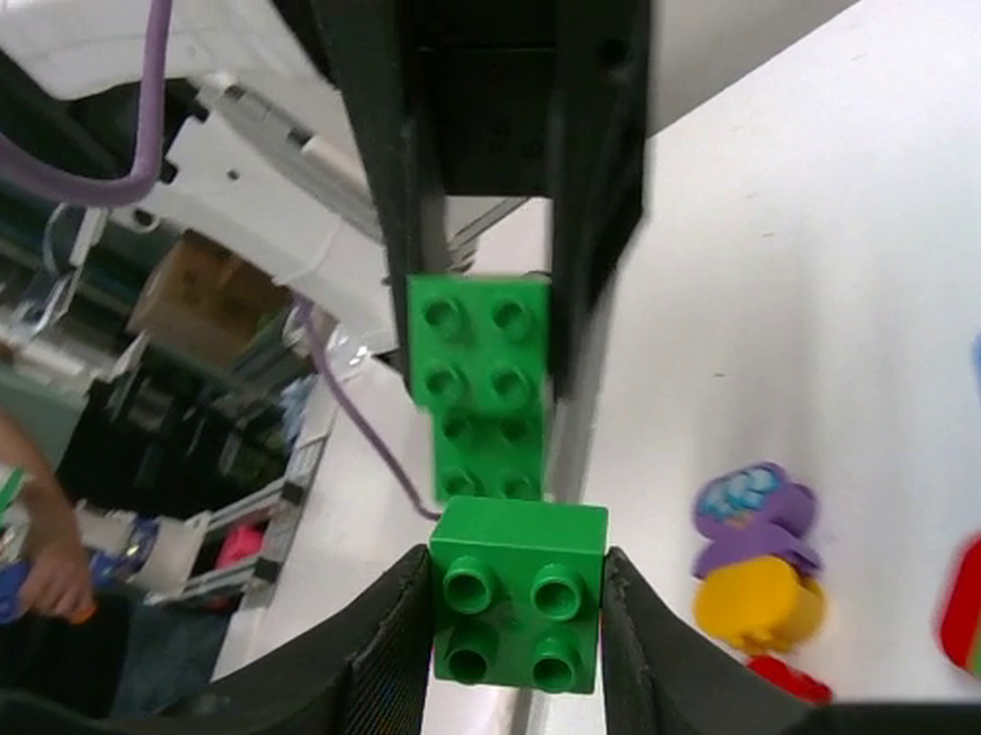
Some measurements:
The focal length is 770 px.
Q1. From this vantage point, how far off is the green brick at [476, 330]?
A. 34.2 cm
B. 18.0 cm
C. 64.7 cm
A1. B. 18.0 cm

Q2. width of the green brick at [476, 330]?
A. 1.6 cm
B. 3.2 cm
A2. B. 3.2 cm

Q3. From the camera, how far is the green lego at [519, 564]?
A. 9.5 cm
B. 13.5 cm
A3. B. 13.5 cm

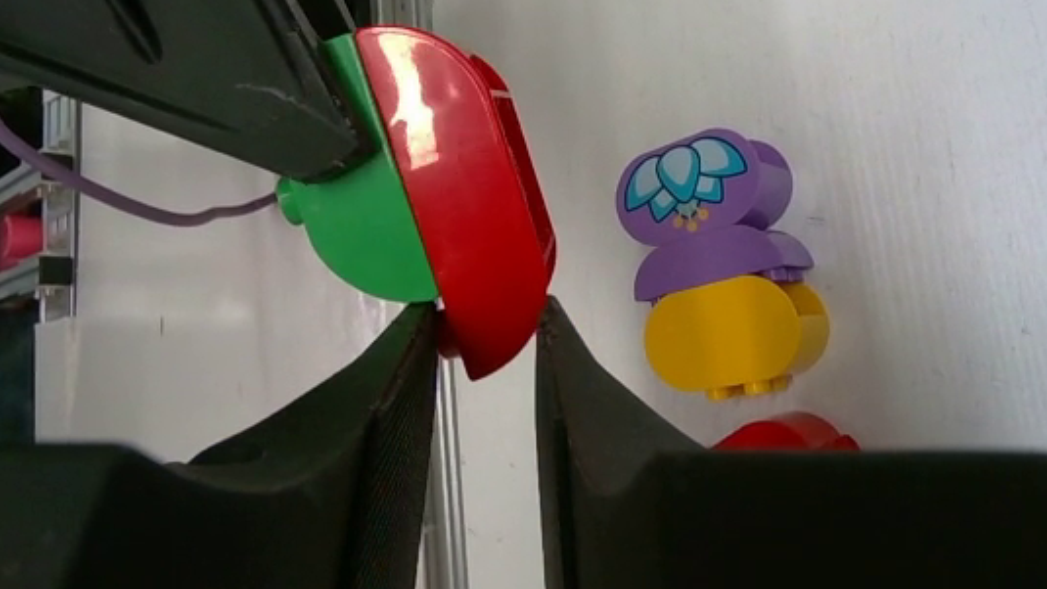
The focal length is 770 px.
Q4. From this vantage point, how far off is the purple lego at [713, 181]?
A. 60.2 cm
B. 29.1 cm
A4. B. 29.1 cm

Q5. width of the purple lego at [713, 181]?
A. 15.5 cm
B. 7.7 cm
C. 3.8 cm
A5. C. 3.8 cm

